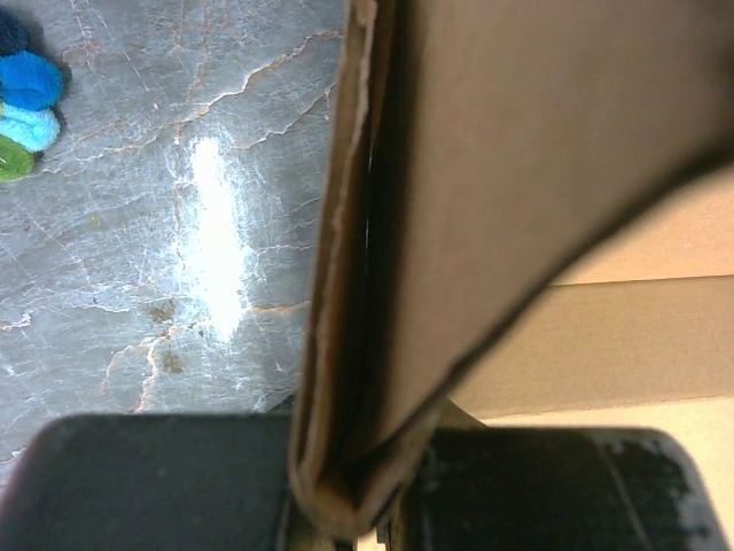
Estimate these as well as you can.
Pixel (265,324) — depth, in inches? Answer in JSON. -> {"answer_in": 8.3}
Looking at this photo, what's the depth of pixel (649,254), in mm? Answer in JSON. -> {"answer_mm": 223}
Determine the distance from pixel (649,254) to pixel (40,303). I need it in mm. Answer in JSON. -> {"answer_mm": 283}
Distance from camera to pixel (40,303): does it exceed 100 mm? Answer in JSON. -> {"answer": true}
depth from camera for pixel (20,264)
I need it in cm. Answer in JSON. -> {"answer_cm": 18.4}
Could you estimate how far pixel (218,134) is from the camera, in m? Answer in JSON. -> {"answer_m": 0.182}
